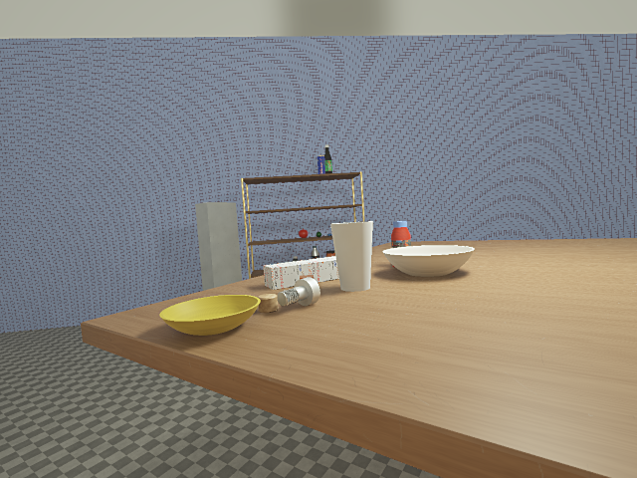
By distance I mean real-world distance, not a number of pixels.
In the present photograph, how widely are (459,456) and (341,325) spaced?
198 millimetres

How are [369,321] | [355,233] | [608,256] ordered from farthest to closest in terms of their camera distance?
[608,256], [355,233], [369,321]

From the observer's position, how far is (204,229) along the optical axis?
2008 millimetres

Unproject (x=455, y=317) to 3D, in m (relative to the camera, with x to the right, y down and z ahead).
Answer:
(0.155, 0.088, 0.369)

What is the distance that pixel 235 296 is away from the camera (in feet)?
1.435

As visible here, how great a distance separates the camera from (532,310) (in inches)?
14.79

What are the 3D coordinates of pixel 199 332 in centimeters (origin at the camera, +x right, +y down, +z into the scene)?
(-12.5, 9.8, 34.5)

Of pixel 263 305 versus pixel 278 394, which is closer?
pixel 278 394

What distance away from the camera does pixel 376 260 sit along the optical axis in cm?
86.6

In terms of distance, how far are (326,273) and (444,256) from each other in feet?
0.700

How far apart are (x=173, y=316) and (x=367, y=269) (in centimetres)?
29.1

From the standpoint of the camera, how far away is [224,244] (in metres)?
2.077

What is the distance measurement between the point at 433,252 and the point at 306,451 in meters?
0.904

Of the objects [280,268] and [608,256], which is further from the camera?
[608,256]

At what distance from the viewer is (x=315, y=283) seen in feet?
1.495

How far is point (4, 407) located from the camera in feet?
5.239

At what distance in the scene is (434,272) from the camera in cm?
58.5
